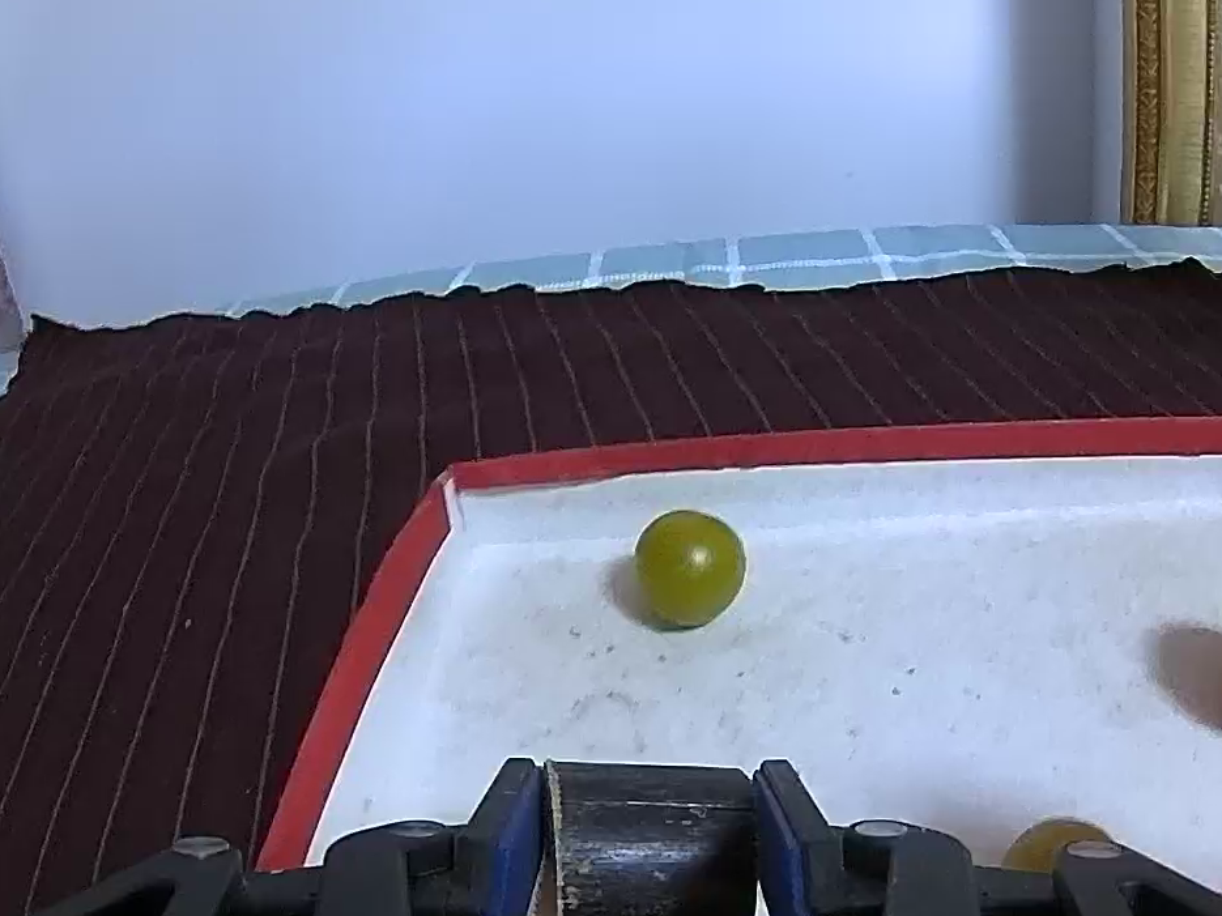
Q1. hey, in this photo is the stiff dark stub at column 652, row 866 on the left or right side of the dark striped cloth at column 85, row 648?
A1. right

Q2. What vertical direction in the picture is the green fruit at column 689, row 554 from the stiff dark stub, up or down?
A2. up

Q3. With the green fruit at column 689, row 554 as the goal, is the required motion of the dark striped cloth at column 85, row 648 to the left or to the right in the image?
A3. right

Q4. Does the dark striped cloth at column 85, row 648 have to move farther from or closer to the camera to get to the stiff dark stub?
A4. closer

Q5. Hey, quick question: would the green fruit at column 689, row 554 be too wide for the gripper if the fingers open to 2 centimetres?
A5. yes

